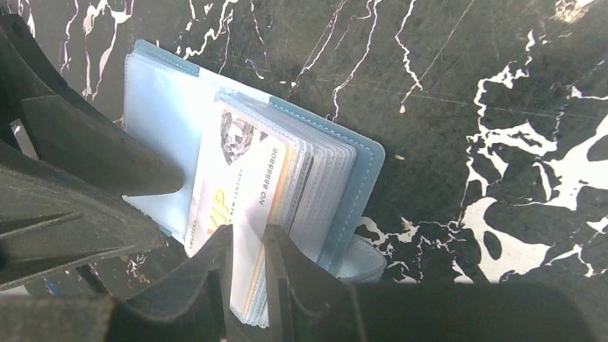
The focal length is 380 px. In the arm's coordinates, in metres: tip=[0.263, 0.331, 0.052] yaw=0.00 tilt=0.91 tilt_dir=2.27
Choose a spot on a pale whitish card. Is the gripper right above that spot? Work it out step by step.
Pale whitish card: pixel (243, 153)
Where the gripper would land: (298, 210)
Gap right in the picture: about -0.012 m
Gap up in the picture: about 0.029 m
Picture right, in the arm's axes = (cos(yaw), sin(yaw)) = (cos(0.00), sin(0.00)) = (1.000, 0.000)
Picture up, in the arm's axes = (-sin(yaw), cos(yaw)) = (0.000, 1.000)
Move = gap right * picture right + gap up * picture up = -0.012 * (1.000, 0.000) + 0.029 * (0.000, 1.000) = (-0.012, 0.029) m
Goal = tip + move = (0.263, 0.331) + (-0.012, 0.029) = (0.251, 0.360) m
Length of the move = sqrt((-0.012)^2 + 0.029^2) = 0.031 m
Lined up (within 0.02 m)? 0.031 >= 0.02, so no
